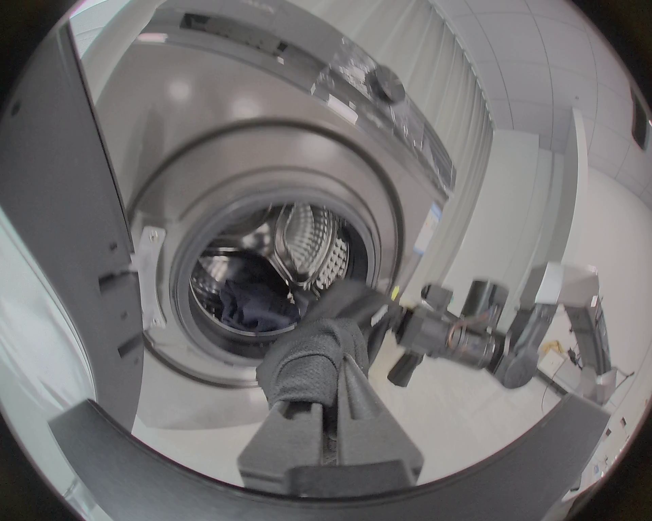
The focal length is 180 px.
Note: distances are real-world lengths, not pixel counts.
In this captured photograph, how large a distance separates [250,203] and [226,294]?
366mm

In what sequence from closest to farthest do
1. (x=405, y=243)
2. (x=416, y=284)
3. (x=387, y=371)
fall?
(x=405, y=243) < (x=387, y=371) < (x=416, y=284)

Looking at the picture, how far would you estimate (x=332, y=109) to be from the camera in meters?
0.159

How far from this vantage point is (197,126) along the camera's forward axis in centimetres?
11.3

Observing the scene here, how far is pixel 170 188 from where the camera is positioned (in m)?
0.127

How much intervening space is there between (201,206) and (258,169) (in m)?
0.069

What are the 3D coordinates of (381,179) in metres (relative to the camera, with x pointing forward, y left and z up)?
(0.239, -0.082, 0.119)

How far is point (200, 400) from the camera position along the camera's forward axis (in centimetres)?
23.5

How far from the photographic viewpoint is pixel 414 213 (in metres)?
0.306

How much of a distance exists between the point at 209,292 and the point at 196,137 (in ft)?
1.455

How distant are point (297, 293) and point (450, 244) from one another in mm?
2012

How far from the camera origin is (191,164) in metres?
0.129

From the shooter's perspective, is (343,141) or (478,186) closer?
(343,141)

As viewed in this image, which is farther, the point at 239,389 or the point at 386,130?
the point at 239,389

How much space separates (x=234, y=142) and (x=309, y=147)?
8.0 centimetres

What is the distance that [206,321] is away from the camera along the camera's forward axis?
0.255 m

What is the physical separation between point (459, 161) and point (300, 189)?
1.889 m

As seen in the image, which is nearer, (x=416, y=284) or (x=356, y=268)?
(x=356, y=268)

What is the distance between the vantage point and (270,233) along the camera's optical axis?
1.572ft

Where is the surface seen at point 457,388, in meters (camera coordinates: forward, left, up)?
(0.755, -0.802, -0.778)

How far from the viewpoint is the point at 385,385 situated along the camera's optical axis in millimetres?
689

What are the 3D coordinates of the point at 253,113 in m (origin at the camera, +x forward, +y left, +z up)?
(0.131, 0.068, 0.140)

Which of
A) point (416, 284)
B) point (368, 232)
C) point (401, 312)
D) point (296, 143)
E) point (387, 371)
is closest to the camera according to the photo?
point (296, 143)
